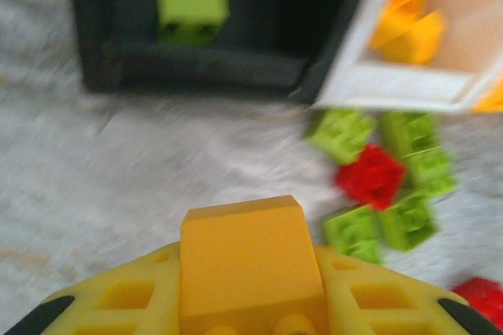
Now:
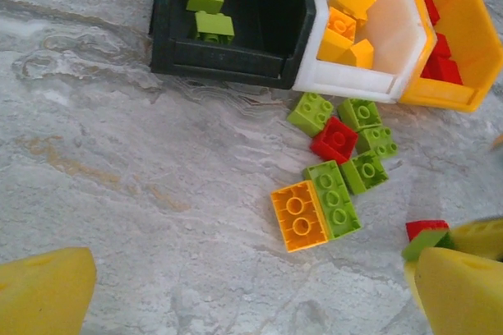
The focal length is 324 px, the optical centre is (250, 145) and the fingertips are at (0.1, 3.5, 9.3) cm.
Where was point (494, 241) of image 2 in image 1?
out of view
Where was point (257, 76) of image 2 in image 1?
[260, 91]
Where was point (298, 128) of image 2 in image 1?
[320, 153]
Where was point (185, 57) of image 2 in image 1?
[140, 71]
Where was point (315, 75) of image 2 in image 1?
[351, 84]
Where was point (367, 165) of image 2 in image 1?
[413, 212]
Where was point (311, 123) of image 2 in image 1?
[339, 152]
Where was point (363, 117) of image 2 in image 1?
[415, 138]
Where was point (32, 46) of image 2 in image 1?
out of view
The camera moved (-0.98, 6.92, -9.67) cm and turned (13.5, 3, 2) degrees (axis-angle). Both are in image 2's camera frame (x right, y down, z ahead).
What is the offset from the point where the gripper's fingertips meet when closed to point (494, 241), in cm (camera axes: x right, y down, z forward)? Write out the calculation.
Match in image 1: out of view, so can't triangulate
Depth by eye: about 20.2 cm
Right of the camera: about 15.5 cm
Down from the camera: about 6.1 cm
From the fingertips = (right, down, depth) - fingertips = (15.5, 6.1, 20.2) - (0.1, 3.5, 9.3) = (15.4, 2.6, 10.9) cm
Would the fingertips close on that exact spot? no
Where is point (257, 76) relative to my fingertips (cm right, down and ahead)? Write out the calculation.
Match in image 1: (260, 91)
Lens distortion: small
Without the rotation = (260, 91) rotated by (-13.5, -3, -2) degrees = (242, 168)
Disparity in y = 168 - 76 = 92 px
Pixels from centre = 168 - 145 = 23 px
Depth = (focal length * move down - pixels from centre * move ahead) / disparity = (324 * 6.92 - 23 * (-9.67)) / 92 = (2242.08 - (-222.41)) / 92 = 2464.49 / 92 = 26.8 cm
Right of the camera = (x - centre x) * depth / focal length = (257 - 250) * 26.8 / 324 = 0.6 cm
Down from the camera = (y - centre y) * depth / focal length = (76 - 145) * 26.8 / 324 = -5.7 cm
From the fingertips = (right, down, depth) - fingertips = (0.6, -5.7, 26.8) - (0.1, 3.5, 9.3) = (0.5, -9.2, 17.5) cm
Would the fingertips close on that exact spot? no
